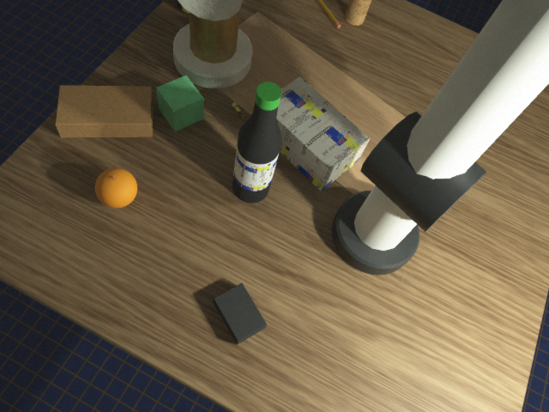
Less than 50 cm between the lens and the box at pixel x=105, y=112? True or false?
false
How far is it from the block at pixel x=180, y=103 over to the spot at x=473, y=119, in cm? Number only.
46.4
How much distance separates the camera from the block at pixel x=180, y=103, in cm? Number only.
77.2
